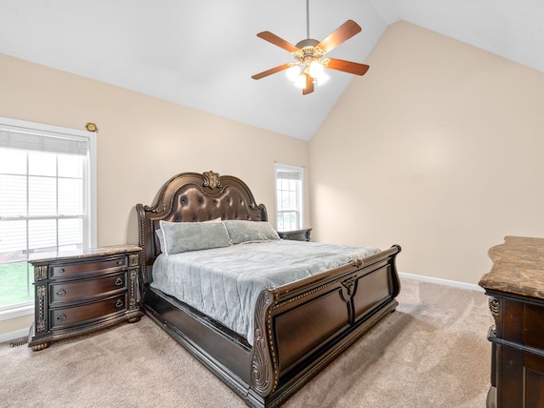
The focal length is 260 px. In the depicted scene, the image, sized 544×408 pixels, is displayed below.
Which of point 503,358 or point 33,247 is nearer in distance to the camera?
point 503,358

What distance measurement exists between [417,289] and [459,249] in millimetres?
851

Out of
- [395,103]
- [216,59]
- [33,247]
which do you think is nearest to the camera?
[33,247]

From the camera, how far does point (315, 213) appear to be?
5532 mm

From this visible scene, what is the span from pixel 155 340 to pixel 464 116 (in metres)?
4.74

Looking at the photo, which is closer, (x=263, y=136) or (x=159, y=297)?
(x=159, y=297)

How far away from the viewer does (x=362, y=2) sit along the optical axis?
11.9 feet

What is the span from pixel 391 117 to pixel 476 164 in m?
1.48

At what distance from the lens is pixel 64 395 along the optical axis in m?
1.81

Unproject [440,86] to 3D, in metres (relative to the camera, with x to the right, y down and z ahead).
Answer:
(2.54, -1.77, 3.76)

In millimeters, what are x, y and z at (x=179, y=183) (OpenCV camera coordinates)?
(-1286, -286, 3656)

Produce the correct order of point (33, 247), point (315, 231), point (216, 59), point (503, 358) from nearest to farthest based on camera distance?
point (503, 358)
point (33, 247)
point (216, 59)
point (315, 231)

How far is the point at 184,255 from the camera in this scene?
2872mm

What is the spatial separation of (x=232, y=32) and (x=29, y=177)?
2.75m

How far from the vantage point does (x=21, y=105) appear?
2.66 meters

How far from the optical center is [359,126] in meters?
4.71

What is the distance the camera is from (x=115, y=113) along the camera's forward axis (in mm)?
3208

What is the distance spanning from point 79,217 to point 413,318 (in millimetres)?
3884

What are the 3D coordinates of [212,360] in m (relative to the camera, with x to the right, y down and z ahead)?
(-0.44, 1.18, 1.96)

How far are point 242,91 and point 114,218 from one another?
2533mm

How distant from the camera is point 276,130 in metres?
5.00

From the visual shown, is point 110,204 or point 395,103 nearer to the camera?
point 110,204

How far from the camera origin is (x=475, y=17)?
278 centimetres
